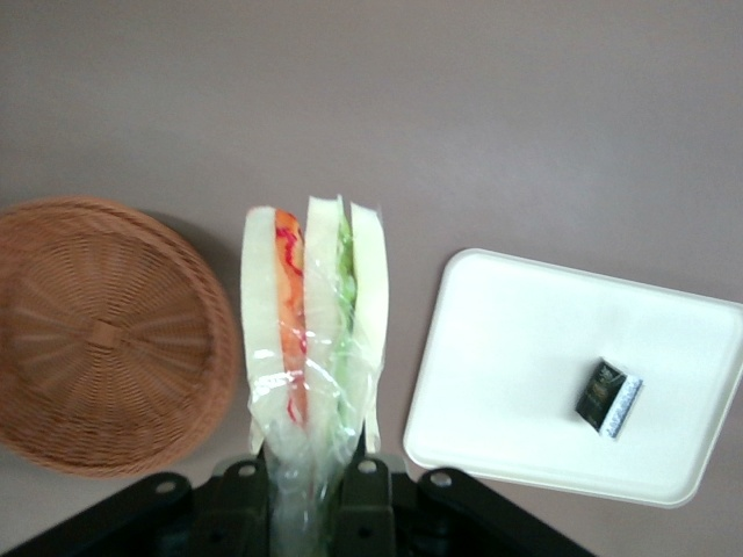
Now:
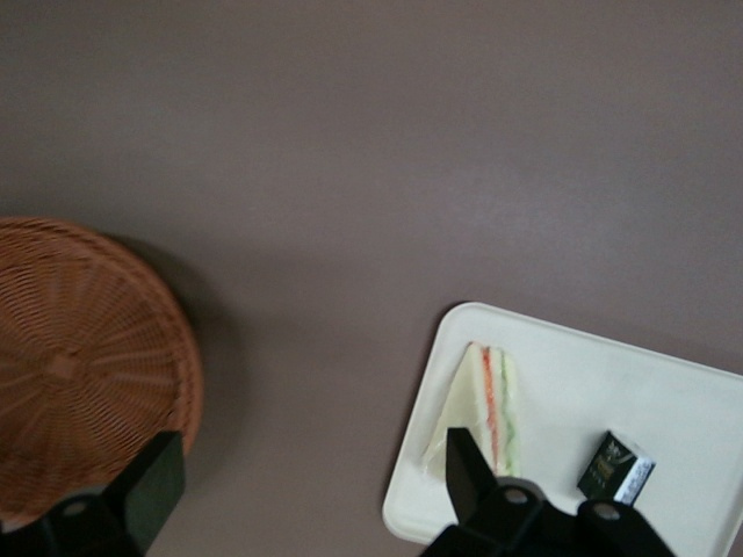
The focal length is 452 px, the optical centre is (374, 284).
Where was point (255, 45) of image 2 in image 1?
[257, 21]
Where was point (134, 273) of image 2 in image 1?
[166, 240]
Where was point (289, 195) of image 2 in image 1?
[299, 161]
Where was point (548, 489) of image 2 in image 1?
[549, 413]
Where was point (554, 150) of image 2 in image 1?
[539, 103]
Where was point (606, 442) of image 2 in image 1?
[599, 367]
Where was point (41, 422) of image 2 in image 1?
[88, 386]
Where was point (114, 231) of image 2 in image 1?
[138, 206]
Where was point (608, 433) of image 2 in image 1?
[601, 358]
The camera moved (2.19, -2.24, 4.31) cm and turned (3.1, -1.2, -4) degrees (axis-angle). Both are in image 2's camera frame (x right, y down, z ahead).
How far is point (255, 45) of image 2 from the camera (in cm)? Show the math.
In image 1: (257, 21)
Lens distortion: small
Without the rotation = (257, 21) rotated by (-3.1, 1.2, 4) degrees = (287, 47)
Shift in x = 287 - 255 = 32 px
Pixels from centre = 287 - 374 = -87 px
Depth = (focal length * move right - pixels from centre * move ahead) / shift = (452 * 2.19 - (-87) * 4.31) / 32 = (989.88 - (-374.97)) / 32 = 1364.85 / 32 = 42.7 cm
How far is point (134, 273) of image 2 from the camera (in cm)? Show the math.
In image 1: (166, 240)
Lens distortion: small
Without the rotation = (166, 240) rotated by (-3.1, 1.2, 4) degrees = (181, 251)
Shift in x = 181 - 134 = 47 px
Pixels from centre = 181 - 374 = -193 px
Depth = (focal length * move right - pixels from centre * move ahead) / shift = (452 * 2.19 - (-193) * 4.31) / 47 = (989.88 - (-831.83)) / 47 = 1821.71 / 47 = 38.8 cm
